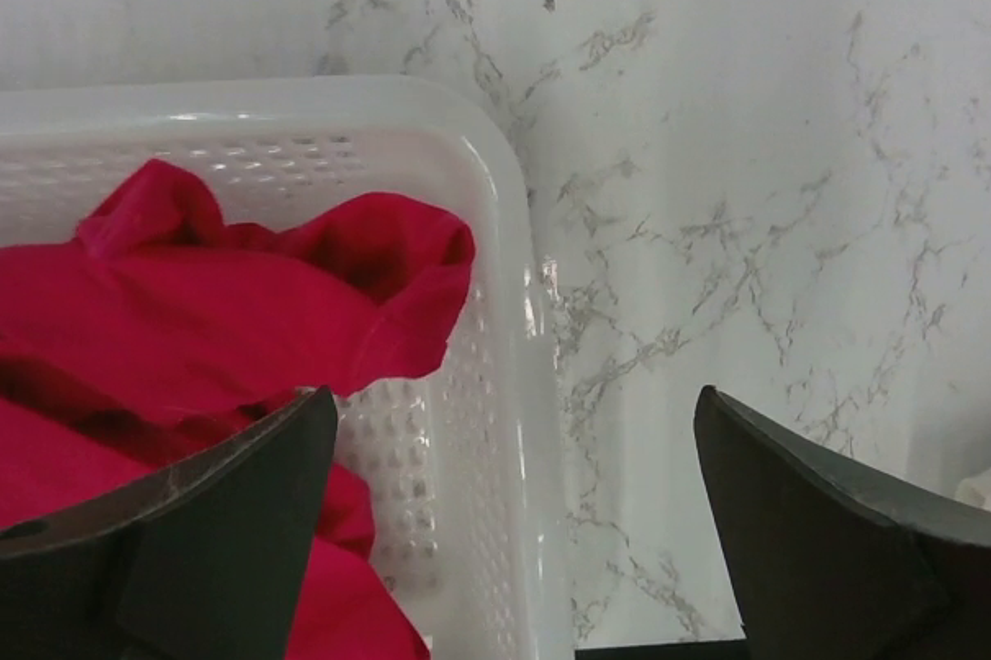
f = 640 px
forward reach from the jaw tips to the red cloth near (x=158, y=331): 5.1 centimeters
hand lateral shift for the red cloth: left by 11.6 centimeters
